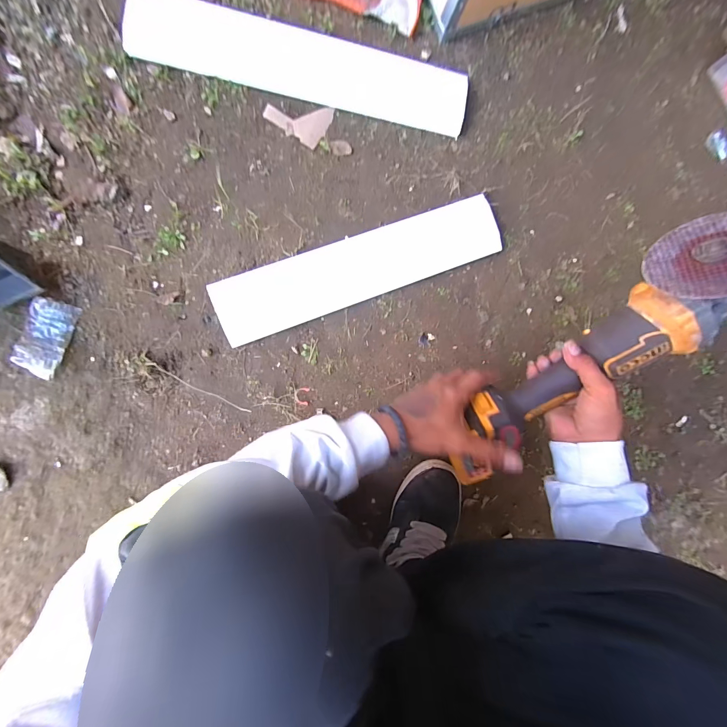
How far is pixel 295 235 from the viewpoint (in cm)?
53.9

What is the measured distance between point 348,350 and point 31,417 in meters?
0.456

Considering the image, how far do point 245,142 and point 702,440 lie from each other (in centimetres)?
95.8

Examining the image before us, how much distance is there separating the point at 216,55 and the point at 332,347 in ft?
1.618

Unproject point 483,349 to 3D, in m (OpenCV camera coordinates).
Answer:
(0.207, -0.024, 0.586)

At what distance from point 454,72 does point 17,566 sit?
1012 millimetres

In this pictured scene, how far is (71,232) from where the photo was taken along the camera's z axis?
50.1 centimetres

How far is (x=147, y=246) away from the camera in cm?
51.1

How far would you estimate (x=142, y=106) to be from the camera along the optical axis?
1.696ft

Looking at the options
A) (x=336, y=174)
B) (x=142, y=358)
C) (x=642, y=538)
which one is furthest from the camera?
(x=336, y=174)

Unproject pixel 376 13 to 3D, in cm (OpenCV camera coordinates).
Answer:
(2.1, -57.6, 55.8)

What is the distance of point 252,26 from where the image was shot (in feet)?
1.782

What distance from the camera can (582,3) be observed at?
618 millimetres

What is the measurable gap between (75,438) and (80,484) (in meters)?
0.067

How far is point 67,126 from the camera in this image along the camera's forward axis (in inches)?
19.63

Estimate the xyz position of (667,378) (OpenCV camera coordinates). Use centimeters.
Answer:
(56.3, 2.7, 62.8)

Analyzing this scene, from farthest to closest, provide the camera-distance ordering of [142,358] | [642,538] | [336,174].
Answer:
[336,174] → [142,358] → [642,538]

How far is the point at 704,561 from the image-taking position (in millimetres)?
631

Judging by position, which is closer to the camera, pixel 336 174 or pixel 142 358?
pixel 142 358

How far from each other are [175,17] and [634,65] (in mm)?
809

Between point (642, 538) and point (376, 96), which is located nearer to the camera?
point (642, 538)

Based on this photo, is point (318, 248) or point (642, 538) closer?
point (642, 538)

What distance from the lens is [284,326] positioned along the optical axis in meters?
0.540
